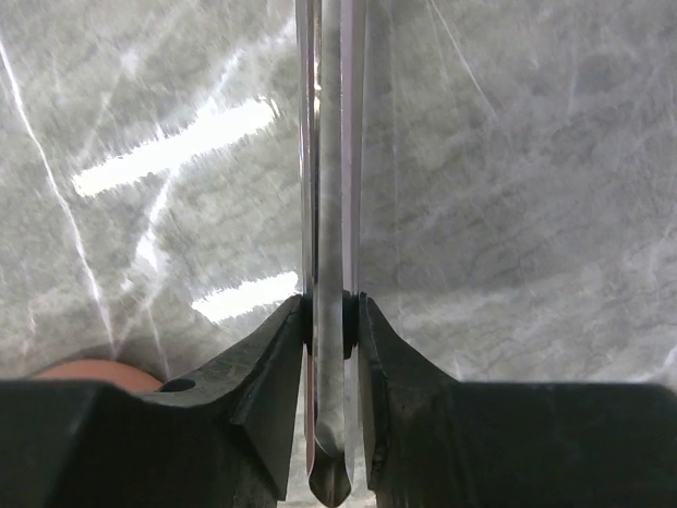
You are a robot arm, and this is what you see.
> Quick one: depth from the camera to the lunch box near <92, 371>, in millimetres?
Approx. 172 millimeters.
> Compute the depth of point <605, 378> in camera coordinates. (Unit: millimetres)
Approx. 165 millimeters.
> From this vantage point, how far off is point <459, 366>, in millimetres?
Approx. 169 millimeters.
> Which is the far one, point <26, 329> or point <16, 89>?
Point <26, 329>.
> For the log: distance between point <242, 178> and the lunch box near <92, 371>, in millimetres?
Approx. 102 millimeters.
